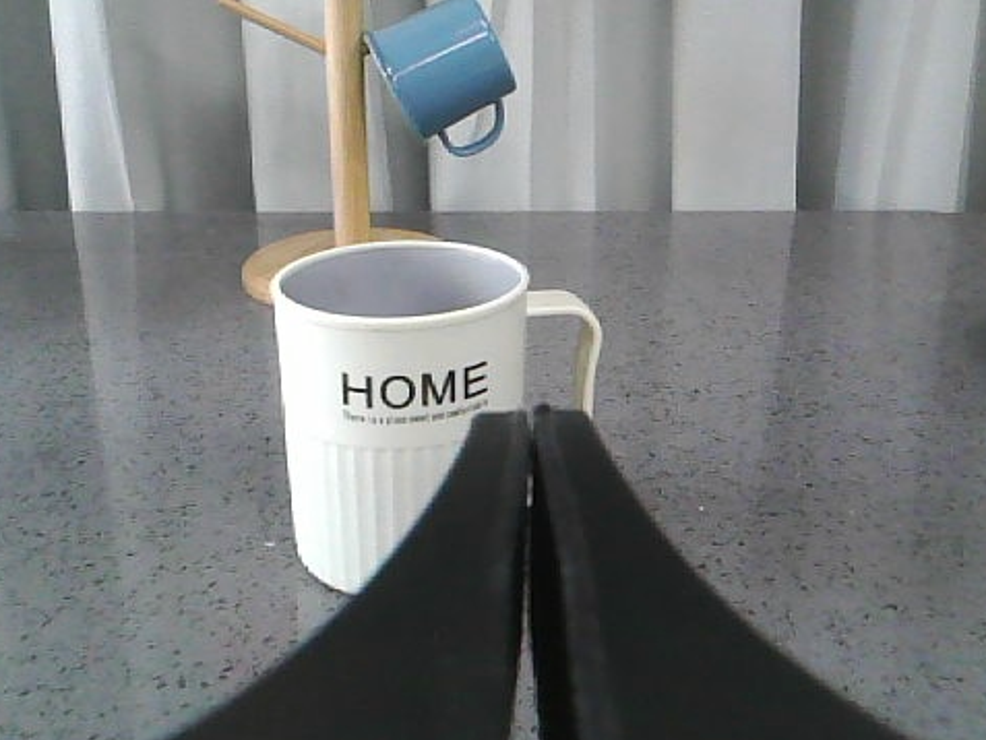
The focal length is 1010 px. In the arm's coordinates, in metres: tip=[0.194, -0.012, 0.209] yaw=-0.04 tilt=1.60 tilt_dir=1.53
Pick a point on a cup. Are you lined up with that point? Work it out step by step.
Cup: pixel (406, 397)
Spot straight below the gripper: below the image
Gap right in the image: about -0.043 m
Gap up in the image: about 0.163 m
Image right, in the arm's axes = (cos(yaw), sin(yaw)) = (cos(-0.04), sin(-0.04)) = (0.999, -0.040)
Image up, in the arm's axes = (-sin(yaw), cos(yaw)) = (0.040, 0.999)
Move = gap right * image right + gap up * image up = -0.043 * (0.999, -0.040) + 0.163 * (0.040, 0.999) = (-0.036, 0.165) m
New position = tip + move = (0.194, -0.012) + (-0.036, 0.165) = (0.158, 0.153) m
Length of the move = sqrt((-0.036)^2 + 0.165^2) = 0.169 m
Lined up (within 0.02 m)? 0.169 >= 0.02, so no
